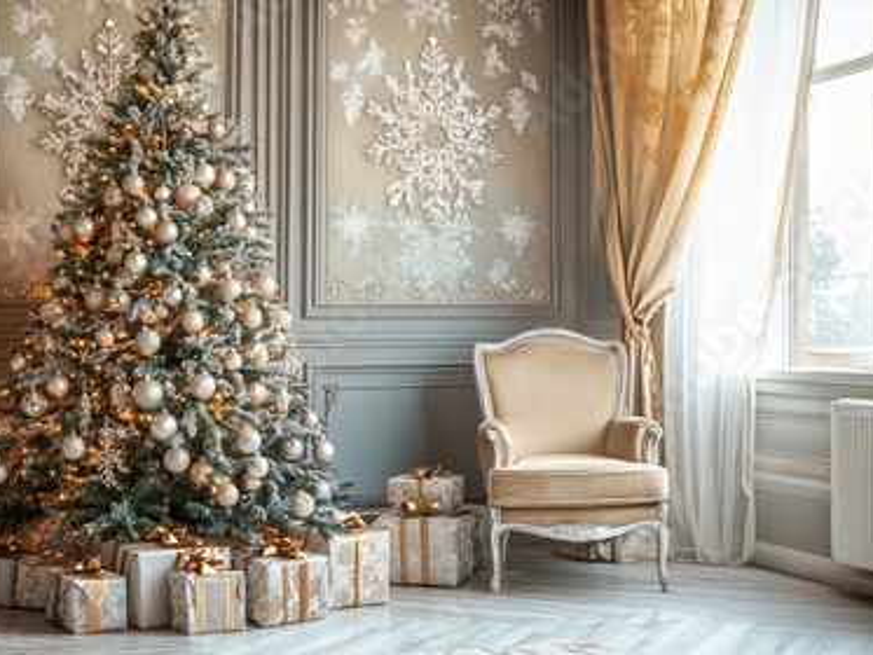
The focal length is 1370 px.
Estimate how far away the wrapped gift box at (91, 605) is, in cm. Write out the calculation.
Edges: (47, 602), (127, 601)
Real size ≈ 26.3 cm
Apparent size = √((127 − 47)² + (602 − 601)²) = 80 px
Distance from the camera = focal length × real size ÷ apparent size = 1370 × 26.3 ÷ 80 = 450.4 cm
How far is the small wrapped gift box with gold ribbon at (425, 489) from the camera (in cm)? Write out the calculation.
Edges: (386, 490), (463, 488)
Real size ≈ 30.9 cm
Apparent size = √((463 − 386)² + (490 − 488)²) = 77 px
Distance from the camera = focal length × real size ÷ apparent size = 1370 × 30.9 ÷ 77 = 549.8 cm
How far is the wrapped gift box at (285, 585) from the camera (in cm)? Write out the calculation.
Edges: (246, 590), (328, 590)
Real size ≈ 27.8 cm
Apparent size = 328 − 246 = 82 px
Distance from the camera = focal length × real size ÷ apparent size = 1370 × 27.8 ÷ 82 = 464.5 cm
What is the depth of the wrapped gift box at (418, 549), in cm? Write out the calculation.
Edges: (373, 525), (475, 525)
Real size ≈ 39.8 cm
Apparent size = 475 − 373 = 102 px
Distance from the camera = focal length × real size ÷ apparent size = 1370 × 39.8 ÷ 102 = 534.6 cm
